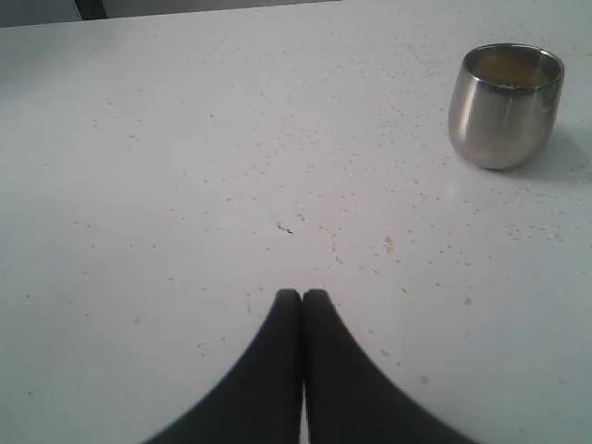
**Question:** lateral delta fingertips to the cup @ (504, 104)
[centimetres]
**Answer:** right 14.0

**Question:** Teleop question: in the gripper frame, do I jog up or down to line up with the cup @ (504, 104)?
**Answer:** up

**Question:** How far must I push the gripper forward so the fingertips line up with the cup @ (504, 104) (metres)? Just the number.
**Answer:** 0.212

